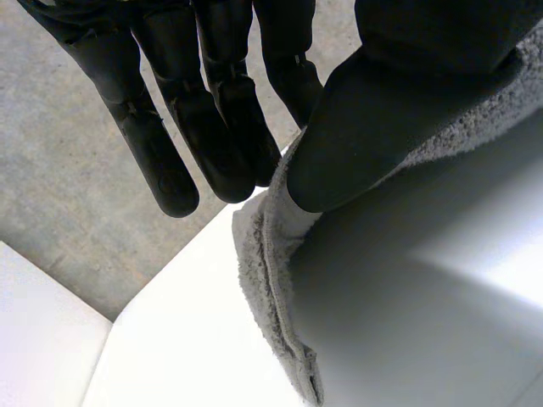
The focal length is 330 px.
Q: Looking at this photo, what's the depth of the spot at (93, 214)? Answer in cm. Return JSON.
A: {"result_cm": 56.0}
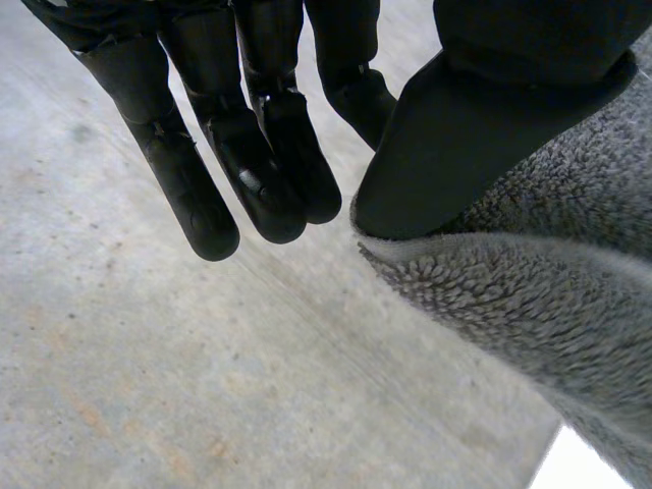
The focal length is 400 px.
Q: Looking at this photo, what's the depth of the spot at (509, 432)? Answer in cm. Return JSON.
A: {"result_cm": 65.8}
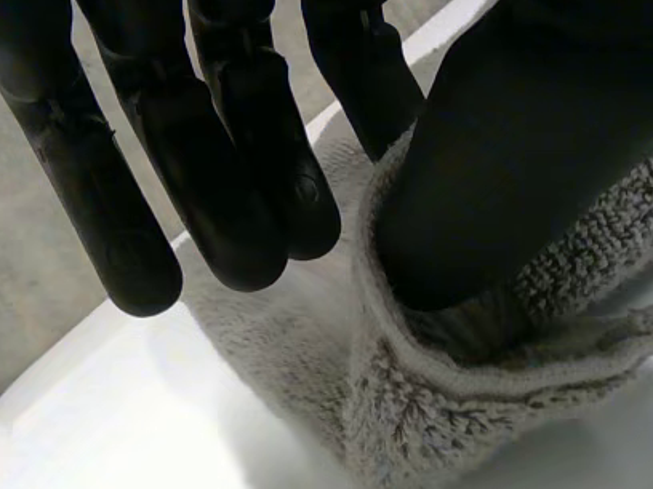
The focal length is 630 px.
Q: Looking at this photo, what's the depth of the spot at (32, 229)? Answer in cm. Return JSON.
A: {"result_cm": 57.0}
